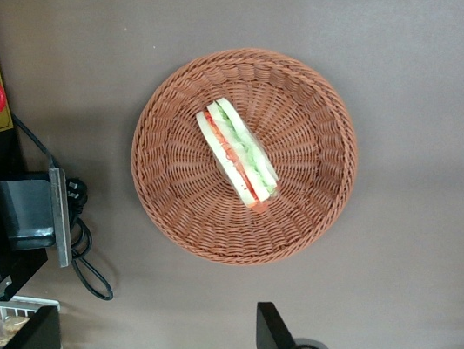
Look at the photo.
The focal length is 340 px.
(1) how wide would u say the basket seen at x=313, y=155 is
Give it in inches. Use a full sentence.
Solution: The real width of the basket seen at x=313, y=155 is roughly 11.4 inches.
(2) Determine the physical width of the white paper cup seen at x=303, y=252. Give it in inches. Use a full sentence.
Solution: I can't tell, because I don't see any white paper cup.
